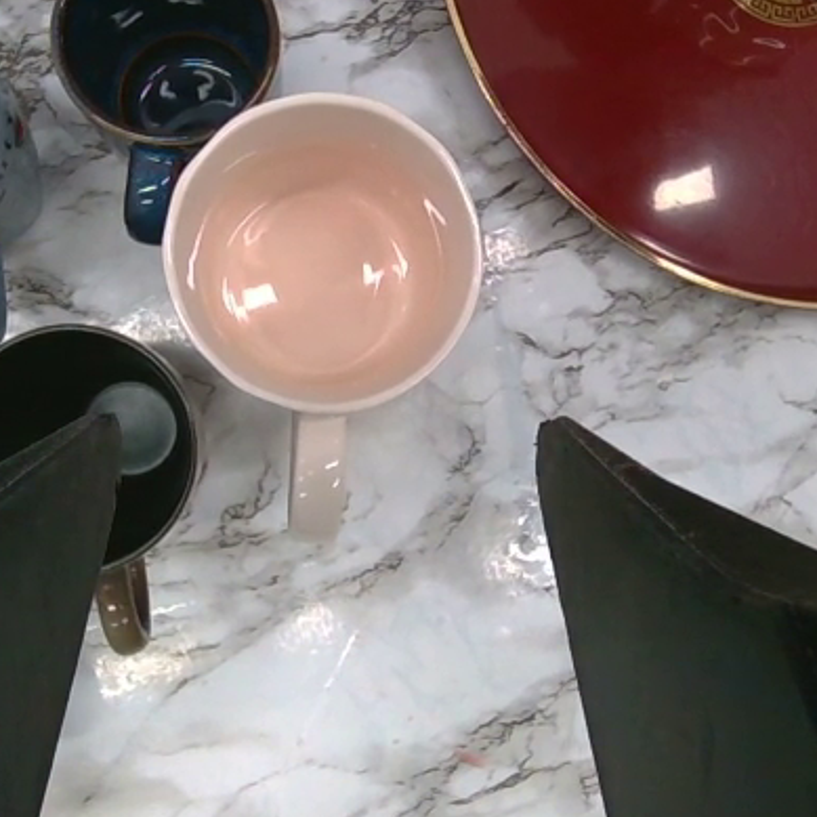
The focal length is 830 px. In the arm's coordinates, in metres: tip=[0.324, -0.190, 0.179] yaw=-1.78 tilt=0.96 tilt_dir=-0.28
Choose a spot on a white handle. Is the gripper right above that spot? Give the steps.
White handle: pixel (320, 435)
Going straight down, the gripper lands at: (308, 425)
Offset right in the picture ≈ 0.003 m
Offset up in the picture ≈ -0.003 m
Picture right, in the arm's axes = (cos(yaw), sin(yaw)) = (cos(-1.78), sin(-1.78)) = (-0.208, -0.978)
Picture up, in the arm's axes = (-sin(yaw), cos(yaw)) = (0.978, -0.208)
Move = offset right × picture right + offset up × picture up = 0.003 × (-0.208, -0.978) + (-0.003) × (0.978, -0.208) = (-0.004, -0.002) m
Goal = tip + move = (0.324, -0.190) + (-0.004, -0.002) = (0.320, -0.192) m
Length of the move = √((-0.004)² + (-0.002)²) = 0.004 m
Lined up (within 0.02 m)? 0.004 < 0.02, so yes
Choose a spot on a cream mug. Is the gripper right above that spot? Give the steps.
Cream mug: pixel (320, 236)
Going straight down, the gripper lands at: (308, 425)
Offset right in the picture ≈ 0.006 m
Offset up in the picture ≈ 0.065 m
Picture right, in the arm's axes = (cos(yaw), sin(yaw)) = (cos(-1.78), sin(-1.78)) = (-0.208, -0.978)
Picture up, in the arm's axes = (-sin(yaw), cos(yaw)) = (0.978, -0.208)
Move = offset right × picture right + offset up × picture up = 0.006 × (-0.208, -0.978) + 0.065 × (0.978, -0.208) = (0.062, -0.019) m
Goal = tip + move = (0.324, -0.190) + (0.062, -0.019) = (0.386, -0.209) m
Length of the move = √(0.062² + (-0.019)²) = 0.065 m
Lined up (within 0.02 m)? 0.065 ≥ 0.02, so no
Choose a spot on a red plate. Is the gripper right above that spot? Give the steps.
Red plate: pixel (797, 148)
Going straight down, the gripper lands at: (308, 425)
Offset right in the picture ≈ 0.196 m
Offset up in the picture ≈ 0.106 m
Picture right, in the arm's axes = (cos(yaw), sin(yaw)) = (cos(-1.78), sin(-1.78)) = (-0.208, -0.978)
Picture up, in the arm's axes = (-sin(yaw), cos(yaw)) = (0.978, -0.208)
Move = offset right × picture right + offset up × picture up = 0.196 × (-0.208, -0.978) + 0.106 × (0.978, -0.208) = (0.063, -0.214) m
Goal = tip + move = (0.324, -0.190) + (0.063, -0.214) = (0.387, -0.404) m
Length of the move = √(0.063² + (-0.214)²) = 0.223 m
Lined up (within 0.02 m)? 0.223 ≥ 0.02, so no
